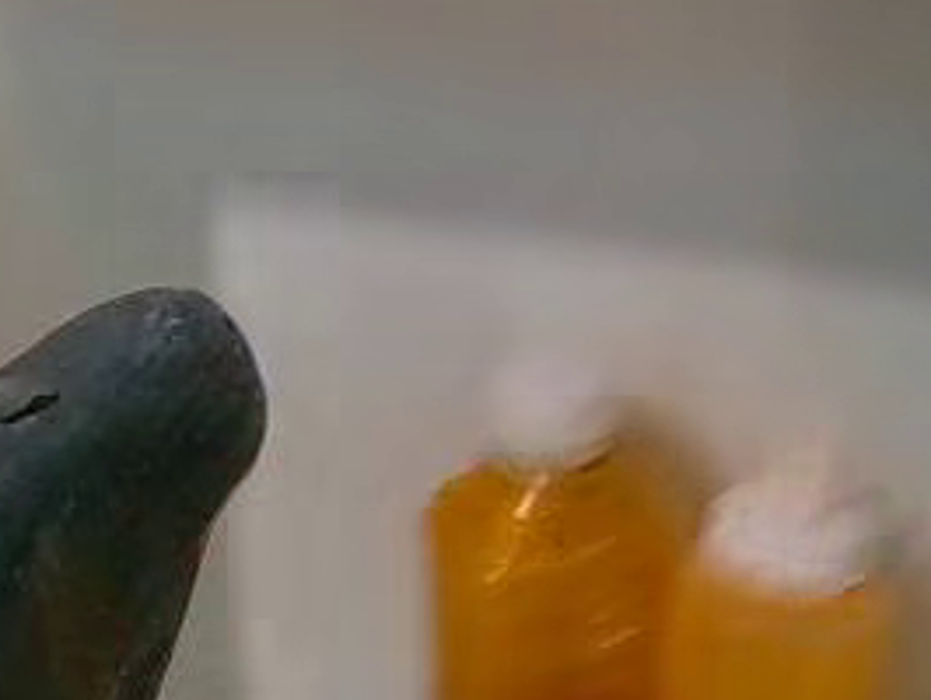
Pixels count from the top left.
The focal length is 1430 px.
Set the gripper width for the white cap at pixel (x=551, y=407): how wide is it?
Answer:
Roughly 32 mm
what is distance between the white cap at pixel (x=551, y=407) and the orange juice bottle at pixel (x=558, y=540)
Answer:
Roughly 31 mm
